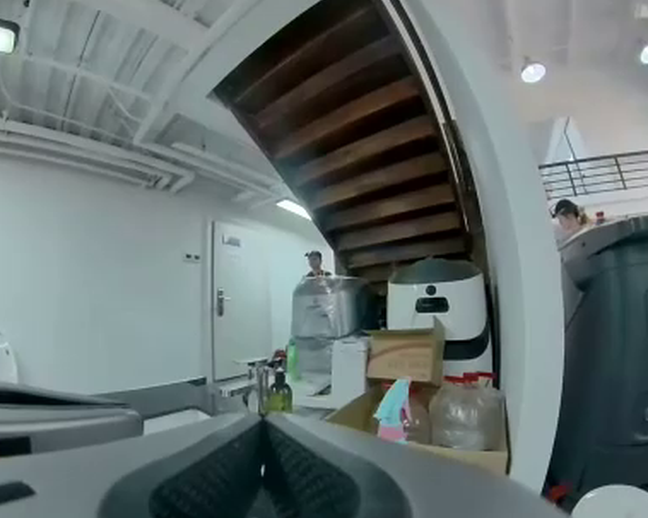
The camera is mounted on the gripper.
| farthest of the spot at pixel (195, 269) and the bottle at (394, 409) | The spot at pixel (195, 269). |
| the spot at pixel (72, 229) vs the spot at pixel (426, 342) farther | The spot at pixel (72, 229). |
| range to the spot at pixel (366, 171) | 2.1 m. |
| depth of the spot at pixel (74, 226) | 1.7 m. |
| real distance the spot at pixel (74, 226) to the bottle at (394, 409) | 2.8 m. |
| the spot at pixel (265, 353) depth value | 3.3 m. |
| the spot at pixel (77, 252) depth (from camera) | 1.7 m. |
